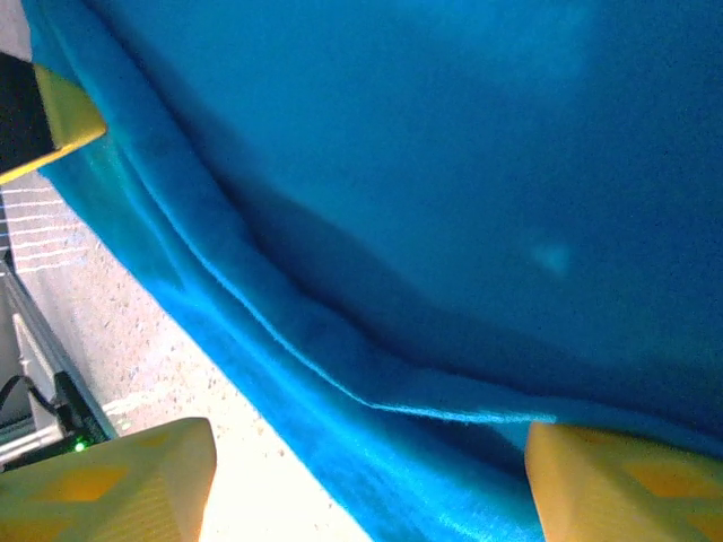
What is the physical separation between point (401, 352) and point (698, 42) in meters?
0.085

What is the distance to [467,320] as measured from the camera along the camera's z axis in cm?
10.2

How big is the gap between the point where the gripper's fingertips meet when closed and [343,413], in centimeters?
3.5

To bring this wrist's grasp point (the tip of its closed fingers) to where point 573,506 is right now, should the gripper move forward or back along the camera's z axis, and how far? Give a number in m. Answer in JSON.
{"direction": "back", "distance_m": 0.019}

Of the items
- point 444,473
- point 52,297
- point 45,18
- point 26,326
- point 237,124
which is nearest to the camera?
point 444,473

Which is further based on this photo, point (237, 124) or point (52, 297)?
point (52, 297)

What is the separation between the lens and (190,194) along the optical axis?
149 millimetres

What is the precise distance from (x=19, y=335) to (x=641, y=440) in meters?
0.726

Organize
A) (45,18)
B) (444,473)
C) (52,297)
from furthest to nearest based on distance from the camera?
(52,297)
(45,18)
(444,473)

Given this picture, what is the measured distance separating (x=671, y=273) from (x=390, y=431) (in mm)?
76

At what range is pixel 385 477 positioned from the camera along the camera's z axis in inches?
5.04

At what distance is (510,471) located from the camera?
105mm

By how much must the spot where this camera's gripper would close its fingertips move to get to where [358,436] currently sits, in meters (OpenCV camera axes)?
(-0.003, 0.011, 0.033)

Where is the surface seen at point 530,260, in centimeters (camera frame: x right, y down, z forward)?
(3.4, -0.3, 8.9)

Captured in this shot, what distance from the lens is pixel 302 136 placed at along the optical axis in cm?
12.4

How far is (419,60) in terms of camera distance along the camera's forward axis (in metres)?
0.094

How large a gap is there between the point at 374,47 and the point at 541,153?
0.047 meters

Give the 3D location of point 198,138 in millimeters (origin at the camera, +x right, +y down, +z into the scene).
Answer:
(-60, -50, 160)

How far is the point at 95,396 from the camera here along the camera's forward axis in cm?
38.0

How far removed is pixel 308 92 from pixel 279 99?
0.042ft

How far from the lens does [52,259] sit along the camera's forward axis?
1.232ft

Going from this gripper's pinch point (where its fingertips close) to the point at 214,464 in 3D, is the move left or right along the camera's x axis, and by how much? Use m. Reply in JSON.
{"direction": "left", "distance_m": 0.034}

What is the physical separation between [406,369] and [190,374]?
15.1cm

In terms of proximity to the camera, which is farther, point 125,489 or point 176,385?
point 176,385

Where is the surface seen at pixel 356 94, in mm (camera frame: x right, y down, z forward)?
(-2, -44, 108)

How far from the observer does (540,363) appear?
9.2 centimetres

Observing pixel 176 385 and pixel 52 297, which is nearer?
pixel 176 385
